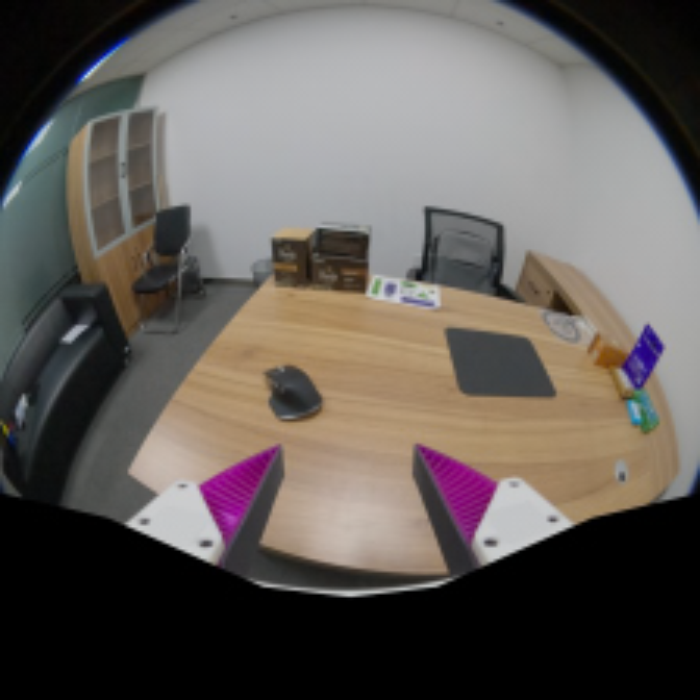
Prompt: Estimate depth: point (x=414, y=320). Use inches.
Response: 25.4 in

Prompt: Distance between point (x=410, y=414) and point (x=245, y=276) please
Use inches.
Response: 84.4 in

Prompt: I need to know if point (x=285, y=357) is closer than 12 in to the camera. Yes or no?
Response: no

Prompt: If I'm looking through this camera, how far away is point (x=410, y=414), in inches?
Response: 17.3 in

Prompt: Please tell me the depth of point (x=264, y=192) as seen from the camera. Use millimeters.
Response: 1687 mm

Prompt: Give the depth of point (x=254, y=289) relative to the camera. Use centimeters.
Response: 220.4 cm

